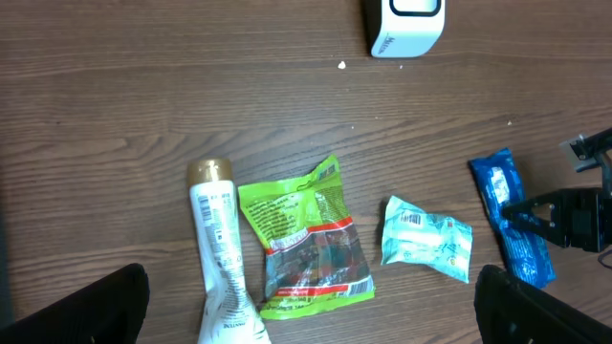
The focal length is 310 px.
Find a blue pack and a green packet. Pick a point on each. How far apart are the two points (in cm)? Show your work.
Blue pack: pixel (495, 175), depth ≈ 41.7 cm
Green packet: pixel (319, 280), depth ≈ 34.4 cm
Offset in the image plane ≈ 26.8 cm
Depth offset = 41.7 − 34.4 = 7.3 cm
Total distance = √(offset in the image plane² + depth offset²) = √(26.8² + 7.3²) = 27.8 cm
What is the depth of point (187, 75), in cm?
38.4
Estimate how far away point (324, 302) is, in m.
0.348
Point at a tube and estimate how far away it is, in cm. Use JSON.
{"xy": [232, 324], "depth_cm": 29.9}
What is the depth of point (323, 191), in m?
0.346
